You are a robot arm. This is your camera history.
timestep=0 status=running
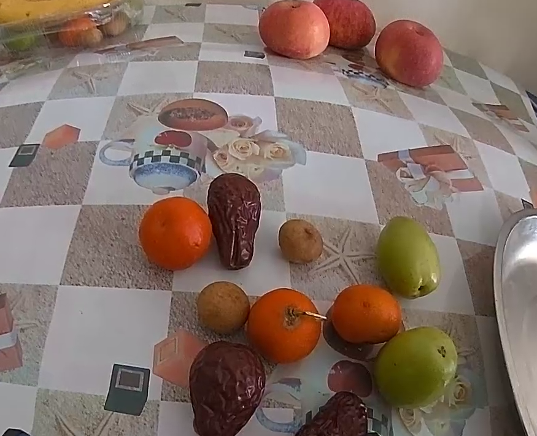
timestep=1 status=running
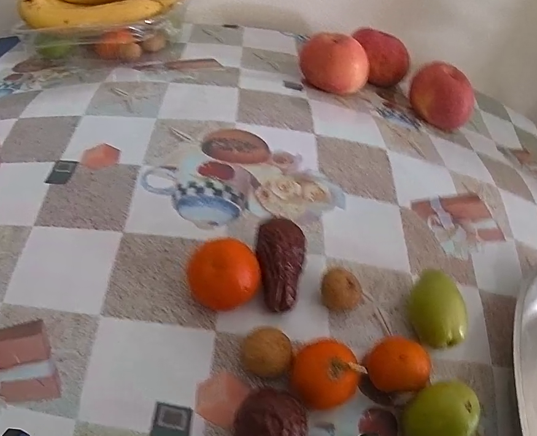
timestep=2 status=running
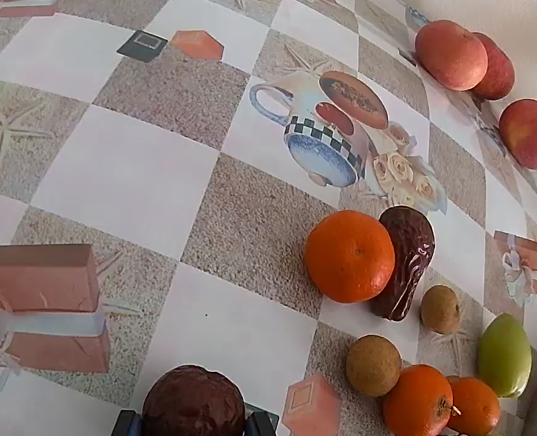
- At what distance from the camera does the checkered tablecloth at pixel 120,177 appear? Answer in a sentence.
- I'd estimate 0.154 metres.
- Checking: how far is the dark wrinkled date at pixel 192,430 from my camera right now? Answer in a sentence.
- That's 0.097 metres.
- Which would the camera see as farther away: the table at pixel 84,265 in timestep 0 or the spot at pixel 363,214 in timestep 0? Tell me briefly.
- Probably the spot at pixel 363,214 in timestep 0.
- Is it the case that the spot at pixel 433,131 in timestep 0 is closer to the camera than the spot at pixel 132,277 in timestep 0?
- No
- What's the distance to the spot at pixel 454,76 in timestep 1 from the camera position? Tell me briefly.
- 0.377 metres or so.
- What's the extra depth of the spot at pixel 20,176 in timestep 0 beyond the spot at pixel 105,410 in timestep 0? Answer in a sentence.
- The gap is 0.085 metres.
